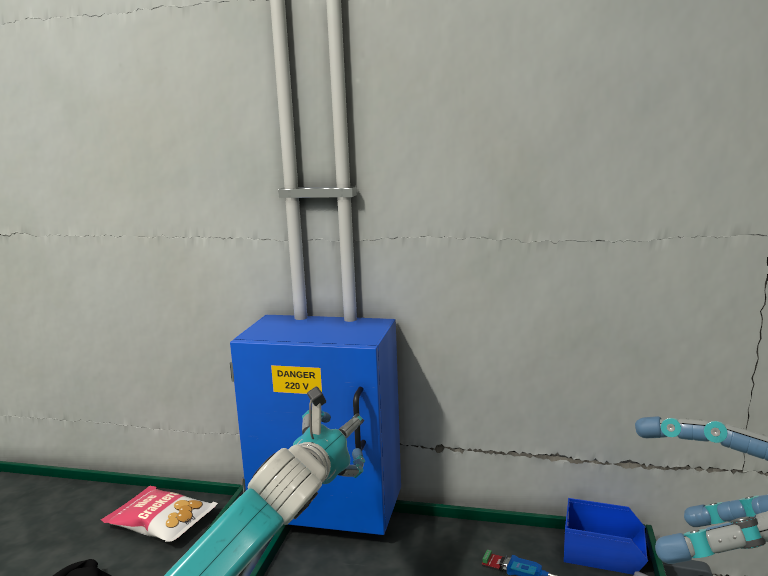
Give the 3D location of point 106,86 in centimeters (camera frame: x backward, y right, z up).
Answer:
(-121.2, -53.0, 38.4)

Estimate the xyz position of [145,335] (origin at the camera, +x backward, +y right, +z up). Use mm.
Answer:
(-1340, -503, -100)

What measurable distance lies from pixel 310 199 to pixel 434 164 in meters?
0.24

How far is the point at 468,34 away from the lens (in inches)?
41.20

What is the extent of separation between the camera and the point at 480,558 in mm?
1125

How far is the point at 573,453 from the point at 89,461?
1.07m

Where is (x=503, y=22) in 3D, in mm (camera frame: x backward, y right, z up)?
(-1030, 194, 431)

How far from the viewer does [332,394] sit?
3.597 ft

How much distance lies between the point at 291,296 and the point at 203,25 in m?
0.52

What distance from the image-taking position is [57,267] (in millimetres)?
1344

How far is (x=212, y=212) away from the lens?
4.042 feet

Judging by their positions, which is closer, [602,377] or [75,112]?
[602,377]

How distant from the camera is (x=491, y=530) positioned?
119.9 centimetres

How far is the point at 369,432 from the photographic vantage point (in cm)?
110.0

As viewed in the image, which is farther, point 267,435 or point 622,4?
point 267,435

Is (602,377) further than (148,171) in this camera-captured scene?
No

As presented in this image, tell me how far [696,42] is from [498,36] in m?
0.30

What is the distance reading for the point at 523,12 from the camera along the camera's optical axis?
40.15 inches

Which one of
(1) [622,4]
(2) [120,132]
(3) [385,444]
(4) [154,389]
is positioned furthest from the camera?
(4) [154,389]

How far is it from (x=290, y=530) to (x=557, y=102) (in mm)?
918

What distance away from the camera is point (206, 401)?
1350 millimetres

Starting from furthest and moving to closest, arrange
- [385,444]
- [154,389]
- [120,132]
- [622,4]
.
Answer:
[154,389]
[120,132]
[385,444]
[622,4]

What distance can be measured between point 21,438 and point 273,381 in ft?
2.56
